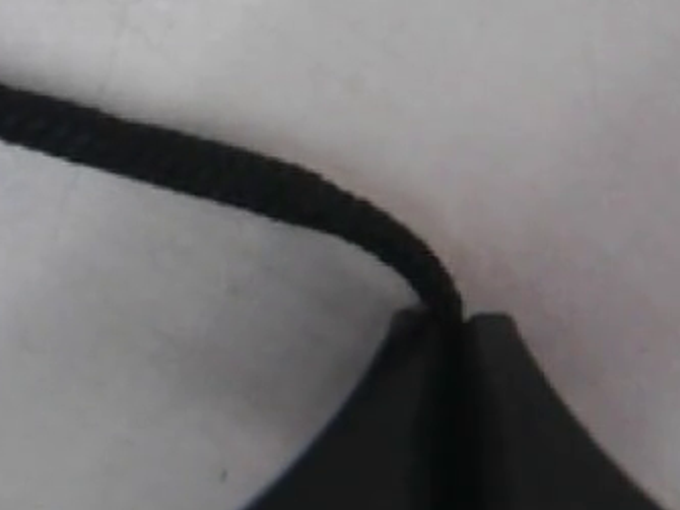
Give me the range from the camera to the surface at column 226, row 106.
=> About 12.1 centimetres from the camera.
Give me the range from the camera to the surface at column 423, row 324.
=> About 11.5 centimetres from the camera.
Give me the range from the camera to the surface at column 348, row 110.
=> About 12.2 centimetres from the camera.
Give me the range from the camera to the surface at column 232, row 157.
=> About 12.0 centimetres from the camera.
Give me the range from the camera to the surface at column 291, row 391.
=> About 12.8 centimetres from the camera.
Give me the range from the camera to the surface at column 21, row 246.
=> About 12.4 centimetres from the camera.
